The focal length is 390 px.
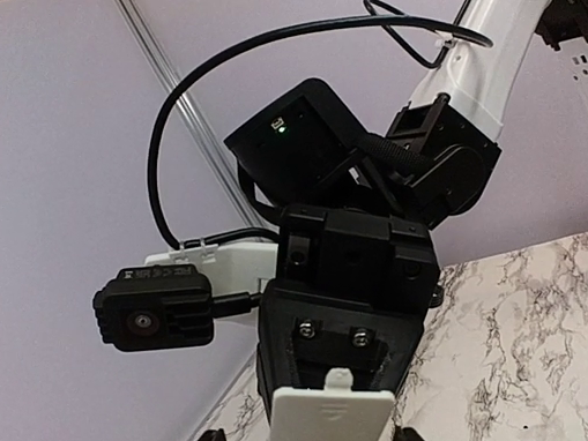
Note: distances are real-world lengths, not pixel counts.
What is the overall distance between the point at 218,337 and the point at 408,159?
0.671 m

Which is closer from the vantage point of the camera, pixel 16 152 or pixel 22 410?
pixel 22 410

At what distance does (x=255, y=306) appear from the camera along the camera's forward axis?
0.182 metres

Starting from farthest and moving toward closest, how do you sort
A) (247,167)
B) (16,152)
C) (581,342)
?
(16,152) → (581,342) → (247,167)

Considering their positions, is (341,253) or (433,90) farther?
(433,90)

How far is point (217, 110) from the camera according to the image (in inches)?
34.24

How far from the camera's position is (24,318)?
50.9cm

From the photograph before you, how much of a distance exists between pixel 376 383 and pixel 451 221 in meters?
0.651

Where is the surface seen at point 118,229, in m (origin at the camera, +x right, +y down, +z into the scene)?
(-0.333, 0.013, 0.690)

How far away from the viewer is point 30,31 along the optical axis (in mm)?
622

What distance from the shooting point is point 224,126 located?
2.893ft

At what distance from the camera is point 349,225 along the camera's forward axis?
0.156 metres

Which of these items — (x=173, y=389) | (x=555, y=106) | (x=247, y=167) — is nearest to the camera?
(x=247, y=167)

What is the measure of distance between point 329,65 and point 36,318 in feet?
2.223

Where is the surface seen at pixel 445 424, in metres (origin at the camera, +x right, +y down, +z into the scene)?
(0.179, 0.239, 0.392)

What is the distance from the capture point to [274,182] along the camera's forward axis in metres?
0.223

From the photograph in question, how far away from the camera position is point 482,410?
380mm

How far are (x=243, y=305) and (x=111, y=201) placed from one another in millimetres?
615

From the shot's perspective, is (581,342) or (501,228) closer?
(581,342)

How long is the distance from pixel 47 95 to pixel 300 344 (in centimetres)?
75.0

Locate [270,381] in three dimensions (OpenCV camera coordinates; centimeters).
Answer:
(-0.8, 5.7, 13.1)

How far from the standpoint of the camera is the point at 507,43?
235 mm

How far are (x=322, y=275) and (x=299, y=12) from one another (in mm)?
657
